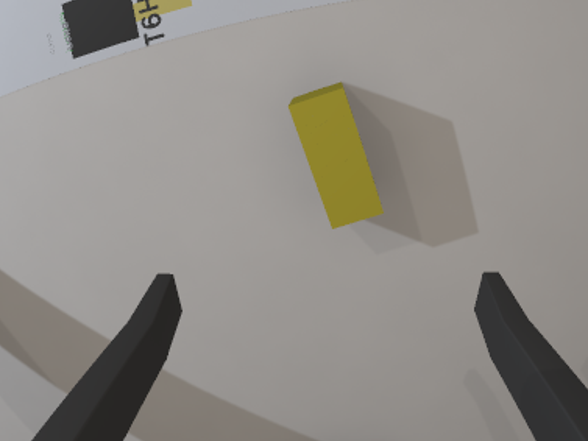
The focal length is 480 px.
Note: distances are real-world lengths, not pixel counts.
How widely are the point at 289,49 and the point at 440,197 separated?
0.109 m

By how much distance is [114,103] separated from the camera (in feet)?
0.771

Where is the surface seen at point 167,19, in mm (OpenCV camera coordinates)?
(-64, -99, 217)

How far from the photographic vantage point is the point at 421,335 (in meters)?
0.276

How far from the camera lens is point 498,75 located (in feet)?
0.708

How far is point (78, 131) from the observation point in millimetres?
242

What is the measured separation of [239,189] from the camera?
248mm

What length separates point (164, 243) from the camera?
26.3 cm

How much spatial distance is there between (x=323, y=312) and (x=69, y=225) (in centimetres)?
16.0

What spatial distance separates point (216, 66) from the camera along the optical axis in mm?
225

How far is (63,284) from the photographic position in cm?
28.0

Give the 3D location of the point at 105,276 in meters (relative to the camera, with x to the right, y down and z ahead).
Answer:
(-0.116, 0.034, 0.275)
